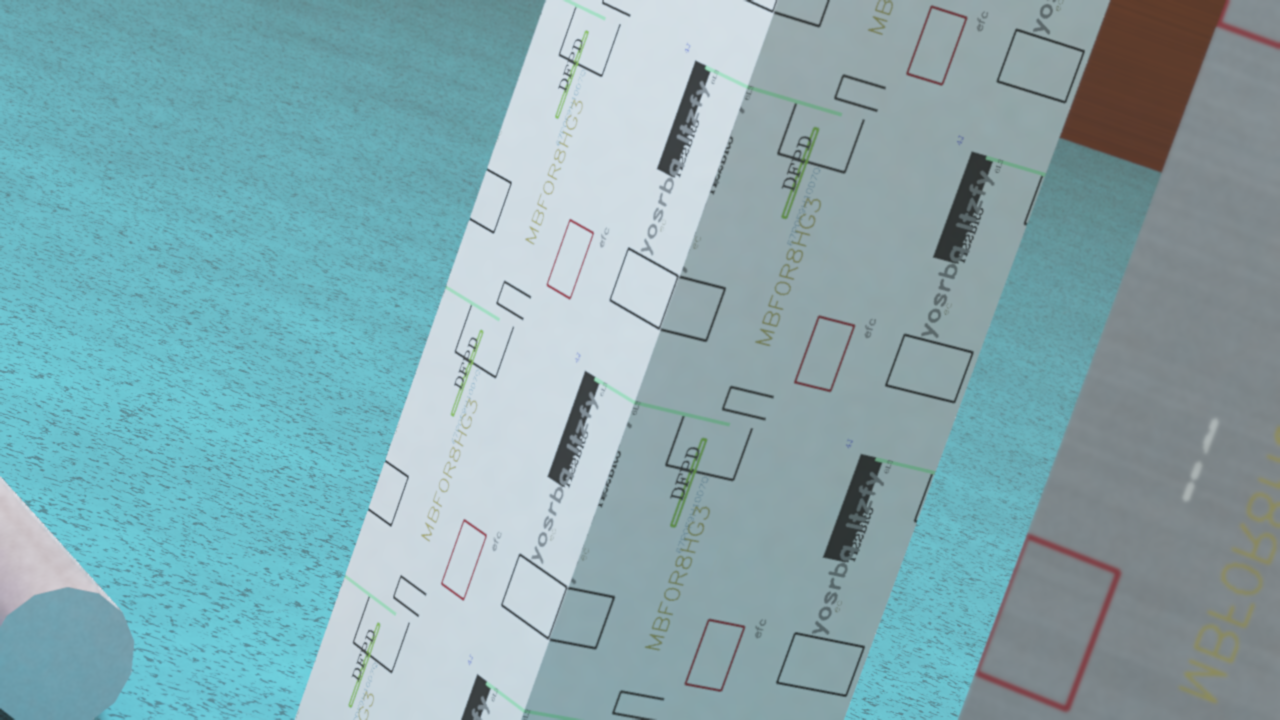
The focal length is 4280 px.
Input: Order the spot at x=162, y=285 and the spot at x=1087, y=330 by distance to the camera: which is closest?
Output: spot at x=162, y=285
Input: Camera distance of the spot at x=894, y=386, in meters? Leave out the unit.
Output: 0.76
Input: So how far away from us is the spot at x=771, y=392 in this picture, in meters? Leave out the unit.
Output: 0.74
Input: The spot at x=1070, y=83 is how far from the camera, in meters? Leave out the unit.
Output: 0.75
